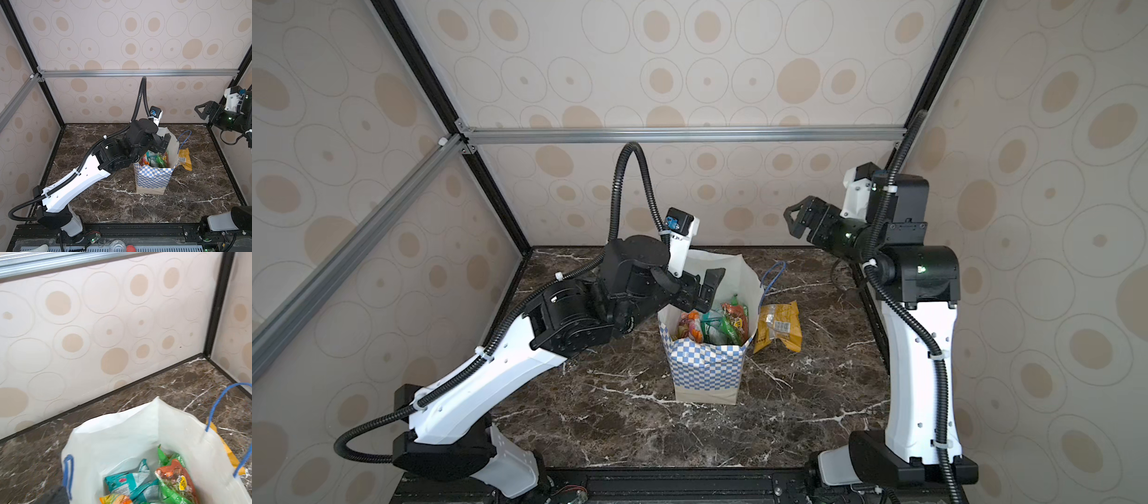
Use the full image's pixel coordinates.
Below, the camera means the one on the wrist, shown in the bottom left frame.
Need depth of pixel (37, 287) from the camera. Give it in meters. 0.500 m
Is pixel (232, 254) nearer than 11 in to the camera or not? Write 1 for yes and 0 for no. 0
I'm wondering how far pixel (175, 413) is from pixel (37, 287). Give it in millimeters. 414 mm
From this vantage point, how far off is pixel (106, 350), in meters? 0.674 m
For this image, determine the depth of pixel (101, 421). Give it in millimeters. 340 mm
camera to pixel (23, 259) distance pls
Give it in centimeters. 44.0 cm
